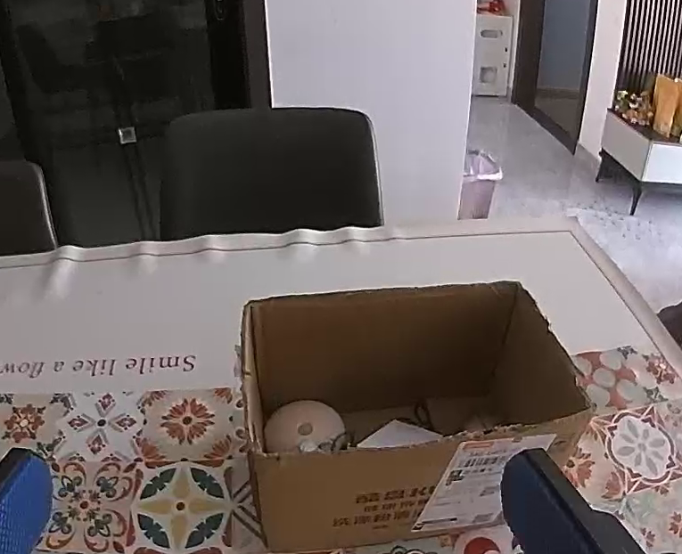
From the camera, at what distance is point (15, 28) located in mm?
1316

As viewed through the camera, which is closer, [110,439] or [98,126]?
[110,439]

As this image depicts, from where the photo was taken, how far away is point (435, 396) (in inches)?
20.44

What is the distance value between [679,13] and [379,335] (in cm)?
279.1

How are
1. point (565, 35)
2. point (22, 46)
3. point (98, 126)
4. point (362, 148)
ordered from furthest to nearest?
point (565, 35) > point (98, 126) > point (22, 46) > point (362, 148)

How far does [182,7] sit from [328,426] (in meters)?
1.379

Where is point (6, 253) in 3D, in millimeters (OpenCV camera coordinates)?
(-546, -44, 781)

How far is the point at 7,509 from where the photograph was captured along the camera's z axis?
82mm

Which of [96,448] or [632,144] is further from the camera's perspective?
[632,144]

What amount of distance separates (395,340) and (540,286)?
328 millimetres

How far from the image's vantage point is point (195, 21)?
1.431 metres

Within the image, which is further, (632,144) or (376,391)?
(632,144)

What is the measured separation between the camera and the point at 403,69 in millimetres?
1502

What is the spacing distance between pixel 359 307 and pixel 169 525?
0.248 m

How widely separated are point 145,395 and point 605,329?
1.808ft

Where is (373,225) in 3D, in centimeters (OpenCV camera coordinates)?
(5.7, -8.9, 95.7)

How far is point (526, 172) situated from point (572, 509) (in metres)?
2.860

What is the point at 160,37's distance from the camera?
56.84 inches

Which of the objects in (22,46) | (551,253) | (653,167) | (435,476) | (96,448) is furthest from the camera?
(653,167)

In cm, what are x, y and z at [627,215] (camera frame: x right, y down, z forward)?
(138.9, -30.4, 238.3)

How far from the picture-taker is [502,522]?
0.424 metres

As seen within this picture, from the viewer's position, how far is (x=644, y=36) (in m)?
2.235

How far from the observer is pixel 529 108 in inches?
140.31
